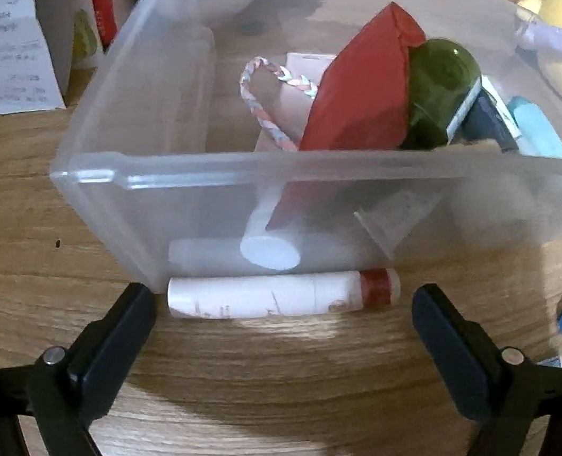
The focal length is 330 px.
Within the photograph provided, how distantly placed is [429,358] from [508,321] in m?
0.048

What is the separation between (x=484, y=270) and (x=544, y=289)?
45 millimetres

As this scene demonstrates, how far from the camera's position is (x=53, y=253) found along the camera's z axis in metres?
0.123

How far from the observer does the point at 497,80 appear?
212mm

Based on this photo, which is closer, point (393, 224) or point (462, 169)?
point (462, 169)

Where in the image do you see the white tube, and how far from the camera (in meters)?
(278, 292), 0.111 meters

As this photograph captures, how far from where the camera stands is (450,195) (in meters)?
0.073

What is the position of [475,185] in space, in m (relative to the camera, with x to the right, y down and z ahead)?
(0.047, -0.010, 0.069)

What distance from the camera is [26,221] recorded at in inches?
5.05

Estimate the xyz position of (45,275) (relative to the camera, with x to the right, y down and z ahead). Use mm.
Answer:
(-105, 24, 118)

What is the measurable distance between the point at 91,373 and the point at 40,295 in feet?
0.249

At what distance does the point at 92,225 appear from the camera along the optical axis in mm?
68

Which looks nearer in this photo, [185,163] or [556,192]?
[185,163]

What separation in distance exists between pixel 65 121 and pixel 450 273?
0.226 m

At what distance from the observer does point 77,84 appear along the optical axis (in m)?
0.176

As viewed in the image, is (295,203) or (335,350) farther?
(335,350)

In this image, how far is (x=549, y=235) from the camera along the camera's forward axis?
13.1 cm

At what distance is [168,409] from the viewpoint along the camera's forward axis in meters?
0.101
